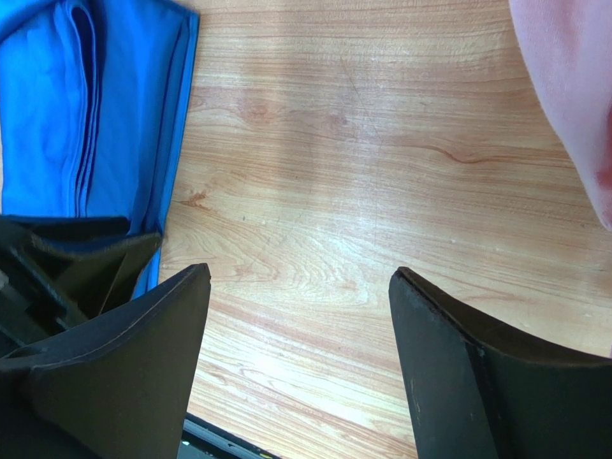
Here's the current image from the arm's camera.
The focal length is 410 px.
The camera's distance to the spot at (157,40) is greater than its distance to the spot at (504,188) by 0.053 metres.
The depth of the spot at (265,66) is 0.205 metres.
Measured in 3D, the distance from the spot at (188,54) to the spot at (138,144) is 0.075 metres.
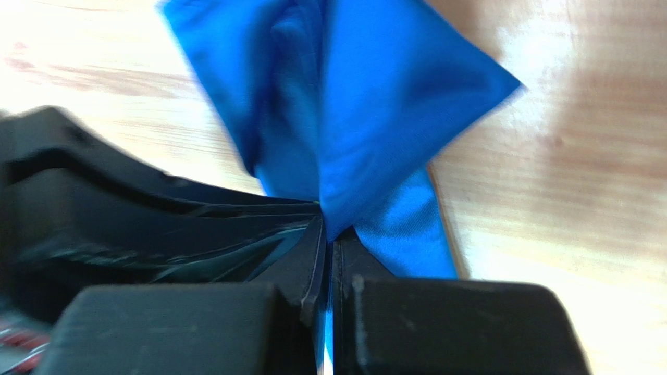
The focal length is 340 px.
The camera's distance to the spot at (300,152) is greater than its distance to the spot at (546,36) by 0.046 metres.
The depth of the spot at (305,227) is 0.140 metres.
Measured in 3D, the distance from the spot at (300,152) to the spot at (391,234) is 0.059 metres.
